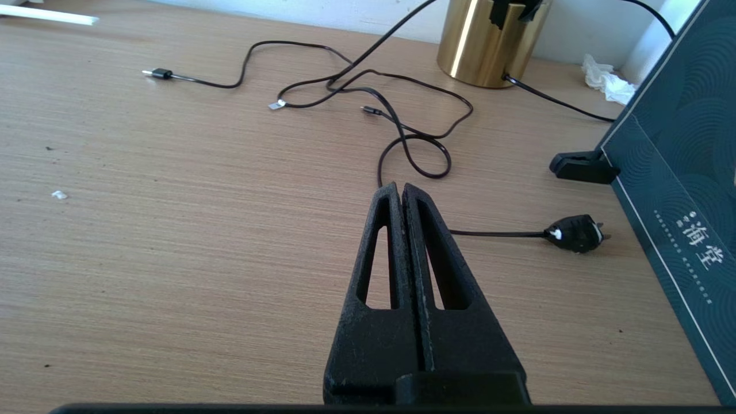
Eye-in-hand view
Q1. Let me know the depth of the surface at (245, 360).
A1. 23.1 centimetres

Q2. Between the table @ (172, 230) and the surface at (146, 120), how much farther out is the latter?
A2. 8.3 centimetres

Q3. I want to know how far the surface at (367, 176) is from the camera.
A3. 35.1 centimetres

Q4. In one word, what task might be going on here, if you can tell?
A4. Unclear

Q5. Measure how far the surface at (570, 265) and the table @ (172, 230) are from each other.
A5. 32.2 centimetres

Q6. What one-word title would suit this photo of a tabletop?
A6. Cables

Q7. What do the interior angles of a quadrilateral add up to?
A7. The interior angles of a quadrilateral add up to 360 degrees.

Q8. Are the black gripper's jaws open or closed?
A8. Closed, or nearly so

